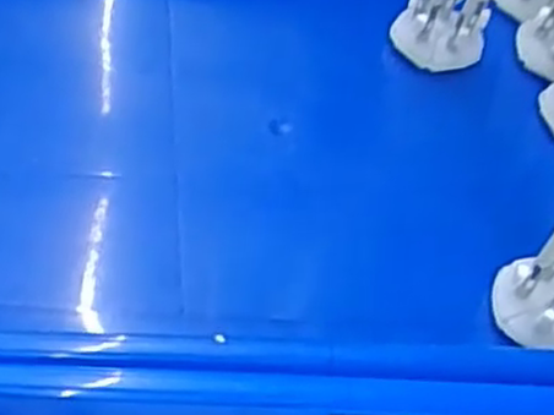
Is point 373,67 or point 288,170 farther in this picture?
point 373,67

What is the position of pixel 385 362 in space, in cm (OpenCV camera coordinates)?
(3.2, 4.8, 28.0)

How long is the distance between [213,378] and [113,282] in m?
0.07

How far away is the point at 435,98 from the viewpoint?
402 mm

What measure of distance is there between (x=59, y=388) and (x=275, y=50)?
0.20 m

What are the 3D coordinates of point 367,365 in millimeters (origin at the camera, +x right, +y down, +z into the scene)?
(27, 49, 278)

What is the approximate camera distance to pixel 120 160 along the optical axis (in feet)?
1.11

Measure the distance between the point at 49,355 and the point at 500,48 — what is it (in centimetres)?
26.2

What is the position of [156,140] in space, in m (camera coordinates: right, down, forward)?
(-0.048, -0.027, 0.349)

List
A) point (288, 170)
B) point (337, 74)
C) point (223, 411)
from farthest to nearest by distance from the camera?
point (337, 74) → point (288, 170) → point (223, 411)

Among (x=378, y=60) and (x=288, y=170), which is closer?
(x=288, y=170)

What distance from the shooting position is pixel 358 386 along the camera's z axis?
0.27 metres

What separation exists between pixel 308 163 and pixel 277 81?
4.4cm

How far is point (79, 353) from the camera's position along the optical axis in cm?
26.0

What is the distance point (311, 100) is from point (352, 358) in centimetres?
13.8

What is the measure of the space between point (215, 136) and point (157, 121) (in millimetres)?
24

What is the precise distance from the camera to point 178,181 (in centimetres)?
34.2

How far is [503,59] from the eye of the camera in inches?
16.60

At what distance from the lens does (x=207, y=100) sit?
37.0cm

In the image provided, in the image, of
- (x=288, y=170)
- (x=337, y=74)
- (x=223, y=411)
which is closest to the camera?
(x=223, y=411)

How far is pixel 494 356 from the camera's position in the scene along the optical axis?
0.29 meters

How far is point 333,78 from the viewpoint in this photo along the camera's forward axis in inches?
15.44

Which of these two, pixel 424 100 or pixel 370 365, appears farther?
pixel 424 100
